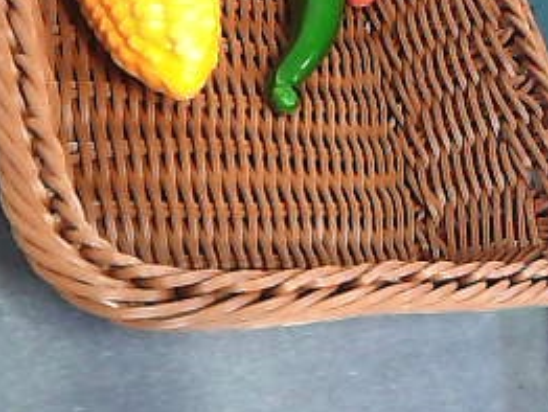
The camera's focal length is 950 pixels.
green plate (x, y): Green plate not found.
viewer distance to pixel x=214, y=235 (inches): 12.0
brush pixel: Not in view.
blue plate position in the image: Not found.
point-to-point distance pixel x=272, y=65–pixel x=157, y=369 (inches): 4.9
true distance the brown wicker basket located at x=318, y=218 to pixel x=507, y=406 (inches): 3.8
